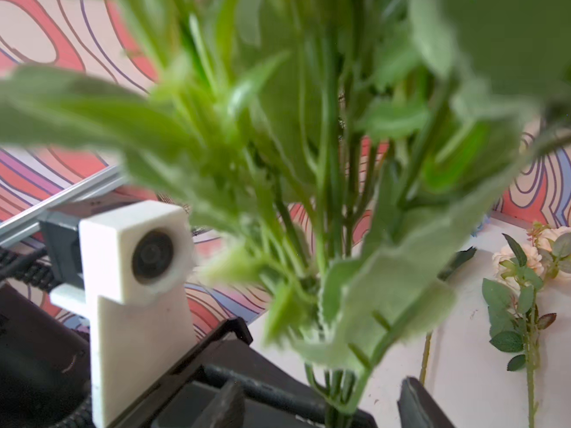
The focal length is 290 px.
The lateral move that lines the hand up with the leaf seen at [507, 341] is twenty-seven centimetres right.
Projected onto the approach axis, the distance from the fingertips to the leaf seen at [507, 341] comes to twenty-four centimetres.
